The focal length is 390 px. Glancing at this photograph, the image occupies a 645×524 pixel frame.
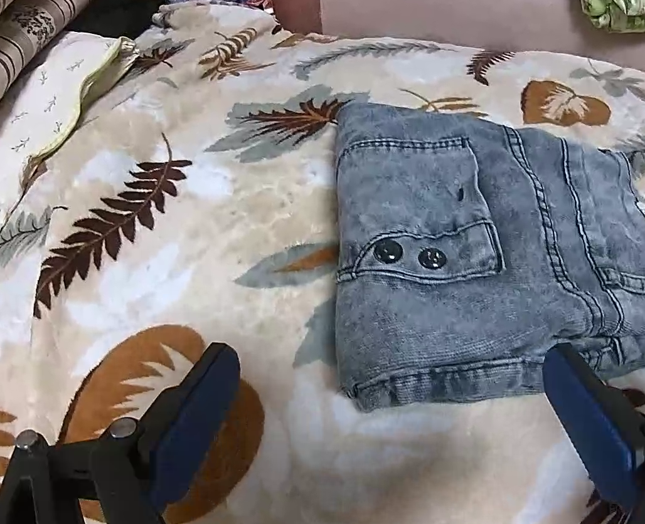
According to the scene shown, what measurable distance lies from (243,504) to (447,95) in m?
0.404

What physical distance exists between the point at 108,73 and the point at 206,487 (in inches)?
20.39

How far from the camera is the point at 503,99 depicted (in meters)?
0.366

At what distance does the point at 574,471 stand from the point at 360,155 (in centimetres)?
22.5

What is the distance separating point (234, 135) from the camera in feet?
1.129

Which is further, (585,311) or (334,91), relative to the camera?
(334,91)

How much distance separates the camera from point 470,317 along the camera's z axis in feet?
0.531

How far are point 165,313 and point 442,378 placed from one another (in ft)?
0.547

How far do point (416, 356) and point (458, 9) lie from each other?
564 millimetres

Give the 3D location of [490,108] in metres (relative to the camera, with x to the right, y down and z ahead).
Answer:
(0.174, -0.163, 0.355)

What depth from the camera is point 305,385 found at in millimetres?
194

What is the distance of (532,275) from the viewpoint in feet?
0.580

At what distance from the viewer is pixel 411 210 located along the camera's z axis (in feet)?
0.680

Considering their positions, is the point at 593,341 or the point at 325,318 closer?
the point at 593,341

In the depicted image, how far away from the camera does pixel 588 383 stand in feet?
0.252

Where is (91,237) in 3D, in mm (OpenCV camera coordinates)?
(-175, -15, 252)

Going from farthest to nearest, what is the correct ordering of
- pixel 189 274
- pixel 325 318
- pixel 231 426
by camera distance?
pixel 189 274 > pixel 325 318 > pixel 231 426

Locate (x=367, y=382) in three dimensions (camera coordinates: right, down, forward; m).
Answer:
(0.018, 0.052, 0.161)

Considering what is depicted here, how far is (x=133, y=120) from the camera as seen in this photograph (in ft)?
1.032

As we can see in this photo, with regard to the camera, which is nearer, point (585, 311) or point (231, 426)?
point (585, 311)

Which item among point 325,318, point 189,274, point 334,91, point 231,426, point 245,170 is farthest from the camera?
point 334,91

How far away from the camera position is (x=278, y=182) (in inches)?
11.58

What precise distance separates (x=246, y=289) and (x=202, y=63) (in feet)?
1.104
